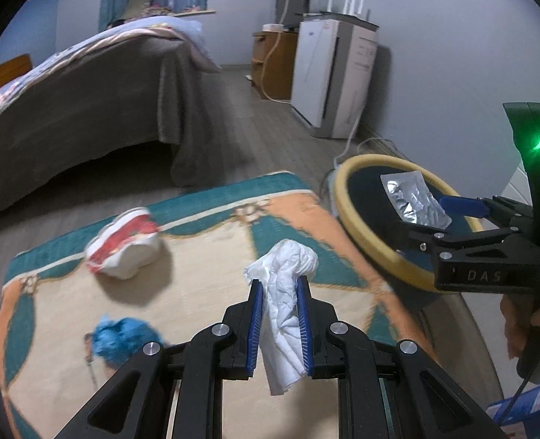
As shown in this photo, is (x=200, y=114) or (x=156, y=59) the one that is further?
(x=200, y=114)

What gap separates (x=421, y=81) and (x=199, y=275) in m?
0.945

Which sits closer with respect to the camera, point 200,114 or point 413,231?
point 413,231

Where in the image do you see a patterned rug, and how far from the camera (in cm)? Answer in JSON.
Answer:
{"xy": [192, 281], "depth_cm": 20.6}

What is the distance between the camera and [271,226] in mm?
253

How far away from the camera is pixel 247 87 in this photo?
5.505 ft

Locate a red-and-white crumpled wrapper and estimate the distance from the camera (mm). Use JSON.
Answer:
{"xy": [124, 247], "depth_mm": 170}

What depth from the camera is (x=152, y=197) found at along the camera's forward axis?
64.0cm

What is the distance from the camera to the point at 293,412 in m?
0.127

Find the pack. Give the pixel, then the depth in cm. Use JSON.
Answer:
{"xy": [414, 201], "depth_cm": 15.8}

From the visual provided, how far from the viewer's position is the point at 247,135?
0.959 m

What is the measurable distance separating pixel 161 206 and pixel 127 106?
477 mm

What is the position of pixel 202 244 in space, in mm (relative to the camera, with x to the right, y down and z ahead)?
(-72, 26, 235)

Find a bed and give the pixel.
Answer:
(94, 107)

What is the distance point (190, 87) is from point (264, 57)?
3.210ft

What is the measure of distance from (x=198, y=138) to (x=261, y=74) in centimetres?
93.6

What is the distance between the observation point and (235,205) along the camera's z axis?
268 millimetres

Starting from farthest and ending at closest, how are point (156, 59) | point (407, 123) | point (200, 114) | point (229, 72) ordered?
point (229, 72) > point (407, 123) > point (200, 114) > point (156, 59)

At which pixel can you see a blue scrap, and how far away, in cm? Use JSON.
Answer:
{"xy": [120, 338], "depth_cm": 13.3}

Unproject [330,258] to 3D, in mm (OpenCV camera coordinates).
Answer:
(61, 40, 225)

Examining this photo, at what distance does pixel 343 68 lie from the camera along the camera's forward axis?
76.7cm

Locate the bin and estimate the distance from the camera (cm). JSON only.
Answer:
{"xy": [359, 221], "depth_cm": 22.8}

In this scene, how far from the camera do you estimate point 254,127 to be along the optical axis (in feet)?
3.405
